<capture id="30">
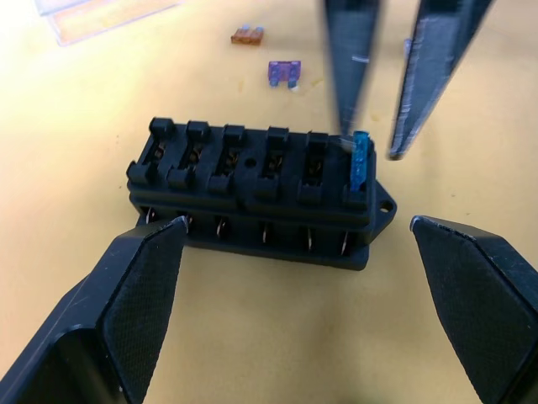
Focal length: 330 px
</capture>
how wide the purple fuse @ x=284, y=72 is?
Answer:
My estimate is 1.2cm.
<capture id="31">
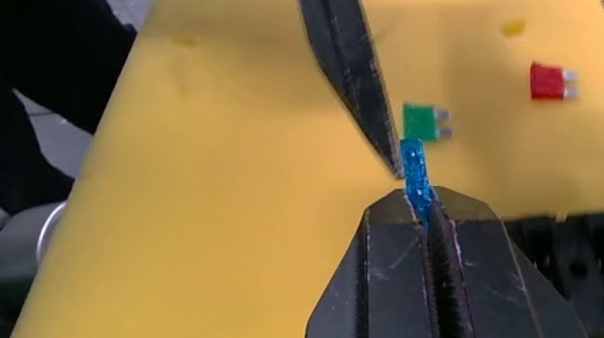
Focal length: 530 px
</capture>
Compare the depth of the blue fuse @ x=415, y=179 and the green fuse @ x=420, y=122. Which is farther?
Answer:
The green fuse is farther.
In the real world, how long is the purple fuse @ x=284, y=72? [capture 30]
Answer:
Roughly 1.9cm.
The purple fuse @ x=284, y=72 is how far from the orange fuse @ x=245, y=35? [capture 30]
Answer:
Looks like 5.0cm.
